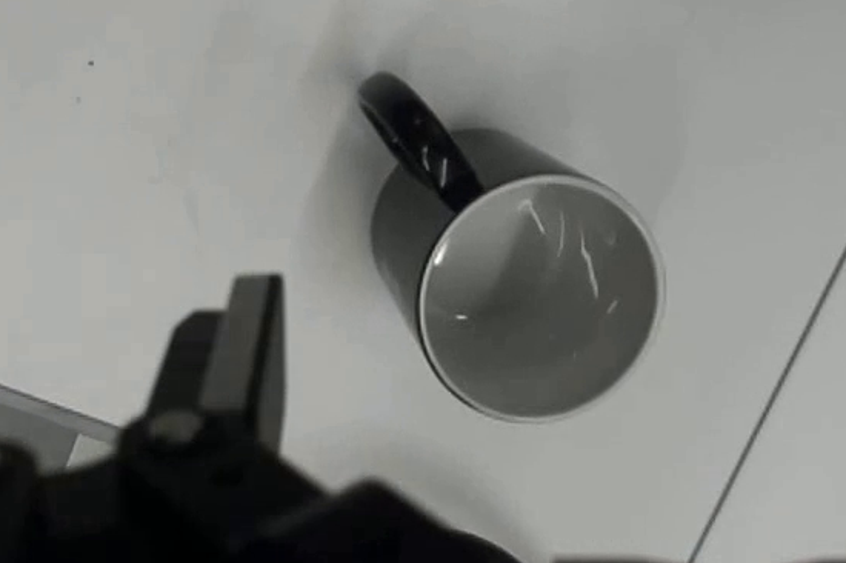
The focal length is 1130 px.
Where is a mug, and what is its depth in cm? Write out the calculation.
Location: (509, 242)
Opposite edges: (375, 208), (641, 352)
Size in pixels = sqrt((641 - 375)^2 + (352 - 208)^2) = 302 px
True size: about 11.3 cm
Depth = focal length * true size / size in pixels = 1130 * 11.3 / 302 = 42.3 cm
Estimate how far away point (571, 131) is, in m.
0.455
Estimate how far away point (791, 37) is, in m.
0.460
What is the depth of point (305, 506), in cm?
10.0
